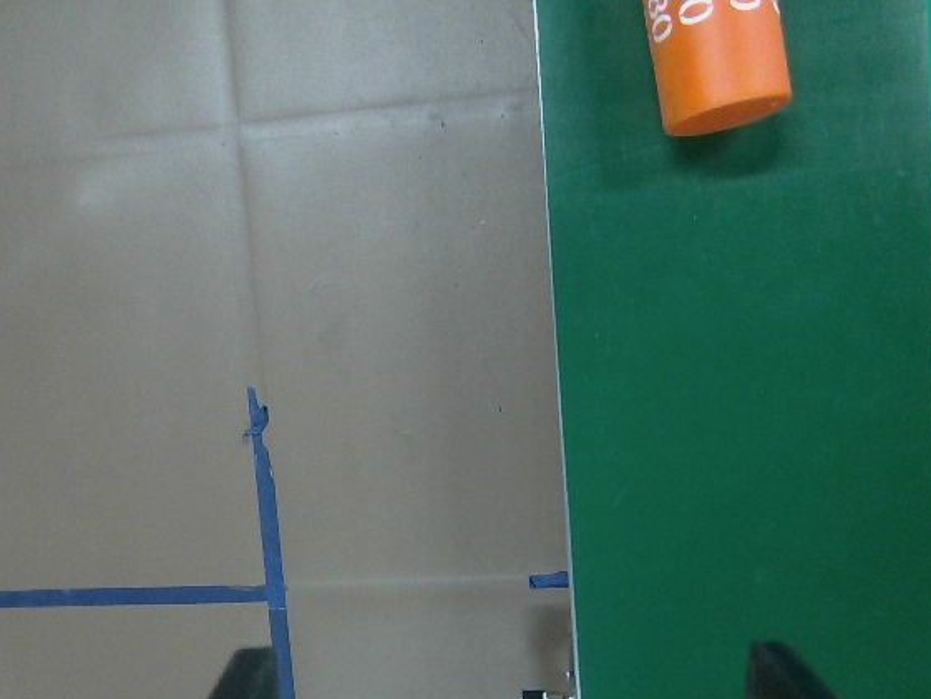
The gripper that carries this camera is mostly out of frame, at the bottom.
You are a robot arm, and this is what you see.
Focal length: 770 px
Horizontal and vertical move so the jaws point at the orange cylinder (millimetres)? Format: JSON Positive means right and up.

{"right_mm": 79, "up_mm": 168}

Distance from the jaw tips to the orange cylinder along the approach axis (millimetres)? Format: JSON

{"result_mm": 119}

